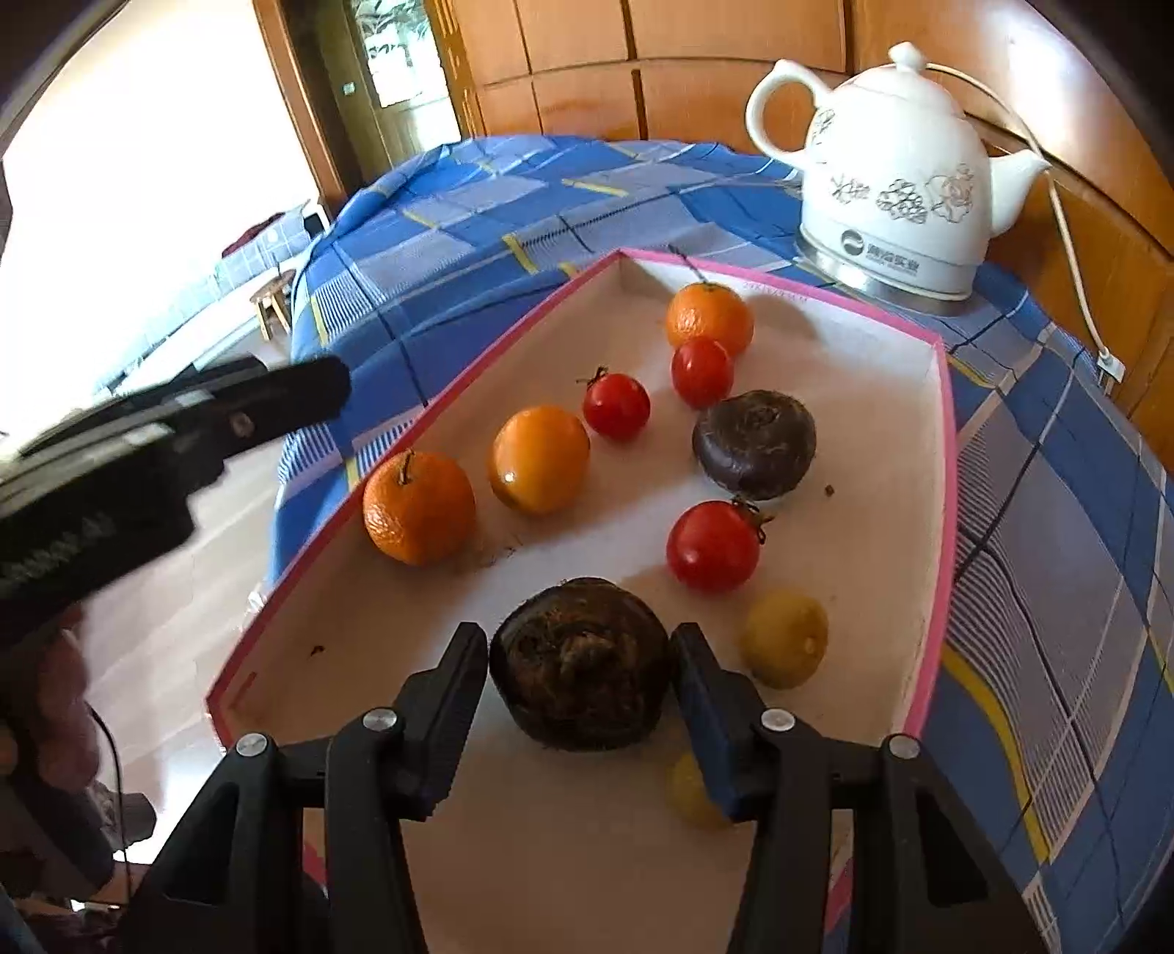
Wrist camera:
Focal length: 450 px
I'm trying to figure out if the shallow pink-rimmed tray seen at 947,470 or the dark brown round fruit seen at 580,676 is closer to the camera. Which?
The dark brown round fruit is nearer the lens.

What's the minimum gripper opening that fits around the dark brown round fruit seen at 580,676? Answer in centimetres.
That'd be about 4.4 cm.

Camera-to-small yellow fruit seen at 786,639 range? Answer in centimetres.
10.4 cm, roughly.

